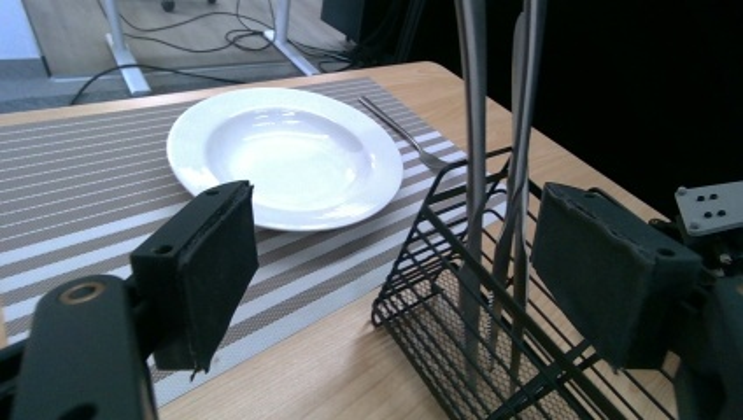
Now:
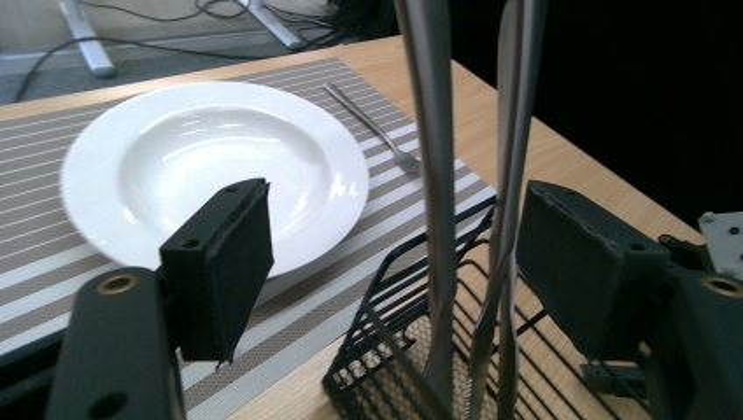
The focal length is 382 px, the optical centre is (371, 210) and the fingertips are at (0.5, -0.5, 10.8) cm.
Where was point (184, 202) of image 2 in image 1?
[253, 178]
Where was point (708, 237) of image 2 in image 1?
[681, 206]
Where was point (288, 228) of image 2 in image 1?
[336, 201]
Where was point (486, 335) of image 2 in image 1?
[502, 263]
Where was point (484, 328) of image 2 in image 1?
[500, 255]
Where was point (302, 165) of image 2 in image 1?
[344, 155]
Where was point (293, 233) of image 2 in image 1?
[342, 203]
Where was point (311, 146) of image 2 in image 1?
[352, 140]
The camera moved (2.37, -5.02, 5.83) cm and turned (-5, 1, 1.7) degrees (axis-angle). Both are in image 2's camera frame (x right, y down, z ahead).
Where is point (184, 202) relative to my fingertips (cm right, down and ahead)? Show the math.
In image 1: (253, 178)
Lens distortion: small
Without the rotation = (253, 178) rotated by (5, -1, -1.7) degrees = (243, 148)
Parallax in x = 243 - 184 = 59 px
Pixels from centre = 243 - 371 = -128 px
Depth = (focal length * move right - pixels from centre * move ahead) / parallax = (382 * 2.37 - (-128) * 5.83) / 59 = (905.34 - (-746.24)) / 59 = 1651.58 / 59 = 28.0 cm
Right of the camera = (x - centre x) * depth / focal length = (184 - 371) * 28.0 / 382 = -13.7 cm
Down from the camera = (y - centre y) * depth / focal length = (202 - 210) * 28.0 / 382 = -0.6 cm
From the fingertips = (right, down, depth) - fingertips = (-13.7, -0.6, 28.0) - (0.5, -0.5, 10.8) = (-14.2, -0.1, 17.2) cm
Between the fingers? no
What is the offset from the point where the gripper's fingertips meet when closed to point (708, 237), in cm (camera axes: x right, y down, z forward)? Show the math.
In image 1: (681, 206)
Lens distortion: small
Without the rotation = (681, 206) rotated by (5, -1, -1.7) degrees = (671, 164)
Parallax in y = 164 - 237 = -73 px
Pixels from centre = 164 - 210 = -46 px
Depth = (focal length * move down - pixels from centre * move ahead) / parallax = (382 * (-5.02) - (-46) * 5.83) / (-73) = (-1917.64 - (-268.18)) / (-73) = -1649.46 / (-73) = 22.6 cm
Right of the camera ~ 20.2 cm
Down from the camera ~ 1.6 cm
From the fingertips = (right, down, depth) - fingertips = (20.2, 1.6, 22.6) - (0.5, -0.5, 10.8) = (19.7, 2.1, 11.8) cm
Between the fingers? no
